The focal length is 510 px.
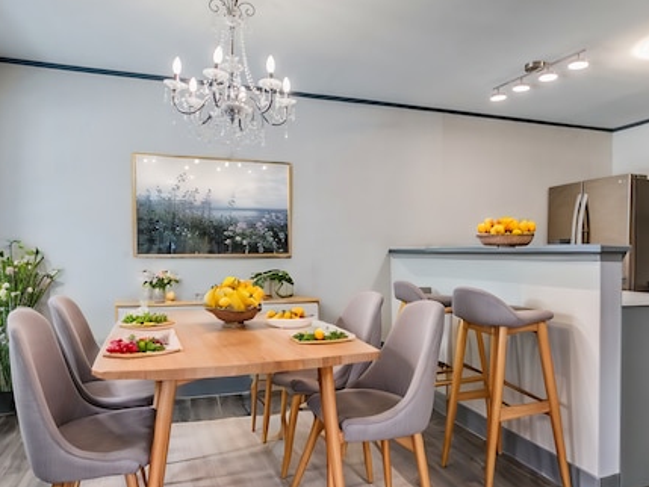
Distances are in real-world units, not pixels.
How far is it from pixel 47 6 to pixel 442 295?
9.47 feet

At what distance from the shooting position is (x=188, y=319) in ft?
9.10

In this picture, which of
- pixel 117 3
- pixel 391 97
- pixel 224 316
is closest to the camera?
pixel 224 316

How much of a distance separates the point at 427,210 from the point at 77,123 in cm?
304

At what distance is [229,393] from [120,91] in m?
2.54

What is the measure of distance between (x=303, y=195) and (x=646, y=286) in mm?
3100

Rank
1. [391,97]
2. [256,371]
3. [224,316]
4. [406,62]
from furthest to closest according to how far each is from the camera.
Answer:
[391,97], [406,62], [224,316], [256,371]

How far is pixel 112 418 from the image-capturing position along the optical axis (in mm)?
2063

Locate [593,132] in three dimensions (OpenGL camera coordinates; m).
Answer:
(2.94, 1.21, -5.39)

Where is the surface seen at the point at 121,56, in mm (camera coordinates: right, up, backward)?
(-1422, 1316, -3636)

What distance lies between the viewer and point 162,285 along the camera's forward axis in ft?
12.9

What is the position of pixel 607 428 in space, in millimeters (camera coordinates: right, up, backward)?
(1311, -858, -2285)

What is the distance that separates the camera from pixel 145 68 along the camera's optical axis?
3.88 meters

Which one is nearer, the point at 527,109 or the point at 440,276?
the point at 440,276

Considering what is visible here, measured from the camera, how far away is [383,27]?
3058 millimetres

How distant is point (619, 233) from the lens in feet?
14.2

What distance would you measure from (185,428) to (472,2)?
3128 millimetres

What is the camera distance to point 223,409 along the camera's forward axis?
3.80 m

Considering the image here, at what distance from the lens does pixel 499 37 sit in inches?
124

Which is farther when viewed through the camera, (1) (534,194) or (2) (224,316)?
(1) (534,194)

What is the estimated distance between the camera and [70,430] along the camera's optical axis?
192cm

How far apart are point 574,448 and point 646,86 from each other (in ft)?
10.2

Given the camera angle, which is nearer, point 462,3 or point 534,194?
point 462,3
